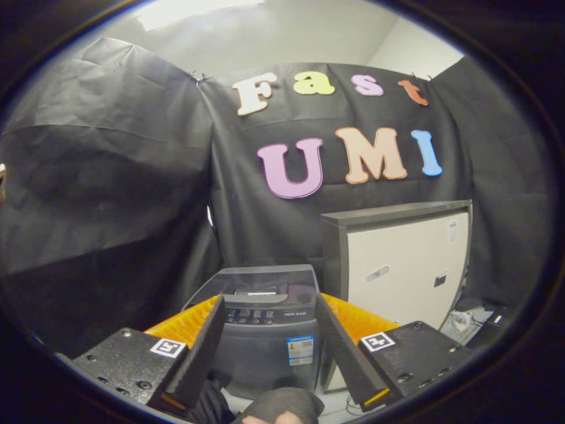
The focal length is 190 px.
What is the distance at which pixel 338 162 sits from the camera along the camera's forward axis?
0.838 ft

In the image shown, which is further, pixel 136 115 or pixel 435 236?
pixel 136 115

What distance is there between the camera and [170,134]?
19.5 centimetres

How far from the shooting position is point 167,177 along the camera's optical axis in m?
0.190

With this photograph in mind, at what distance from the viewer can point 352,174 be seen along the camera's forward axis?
25.2 cm

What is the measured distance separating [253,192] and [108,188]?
189mm

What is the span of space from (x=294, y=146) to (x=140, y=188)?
0.209m

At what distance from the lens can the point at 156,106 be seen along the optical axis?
174 mm

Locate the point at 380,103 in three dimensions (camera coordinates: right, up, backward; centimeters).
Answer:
(17.2, 21.6, -25.0)

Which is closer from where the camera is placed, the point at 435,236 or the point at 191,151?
the point at 435,236

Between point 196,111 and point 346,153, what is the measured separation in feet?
0.788

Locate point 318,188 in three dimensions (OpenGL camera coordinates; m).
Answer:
(0.049, 0.038, -0.259)

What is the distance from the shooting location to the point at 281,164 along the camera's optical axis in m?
0.265

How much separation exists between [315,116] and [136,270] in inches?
13.08

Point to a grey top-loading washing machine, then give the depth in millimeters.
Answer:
(266,335), 123 millimeters

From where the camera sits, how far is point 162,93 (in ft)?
0.602

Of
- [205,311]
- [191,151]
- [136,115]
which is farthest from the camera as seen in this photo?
[191,151]

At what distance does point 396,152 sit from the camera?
24.8cm
